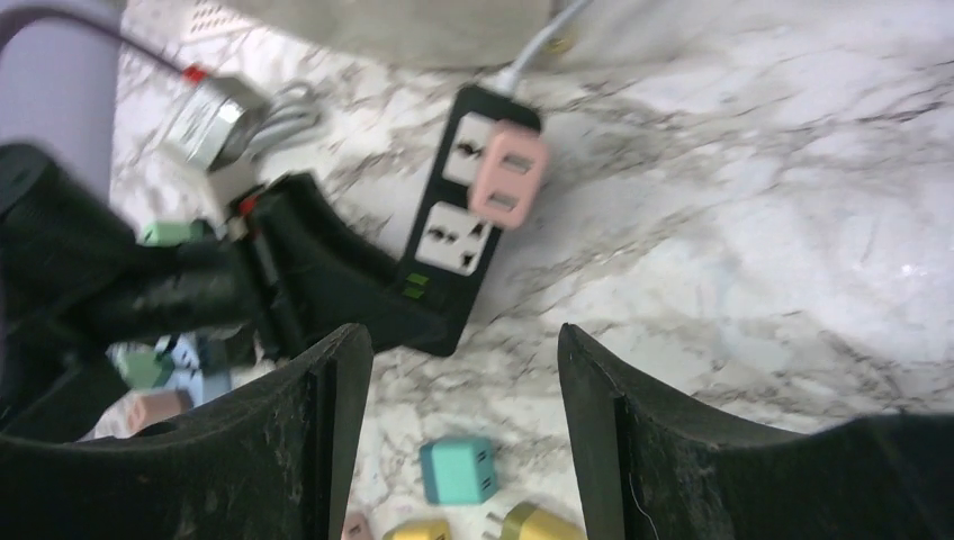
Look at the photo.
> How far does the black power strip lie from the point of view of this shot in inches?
11
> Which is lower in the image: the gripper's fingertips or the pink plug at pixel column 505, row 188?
The gripper's fingertips
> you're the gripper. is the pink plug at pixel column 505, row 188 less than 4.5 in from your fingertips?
Yes
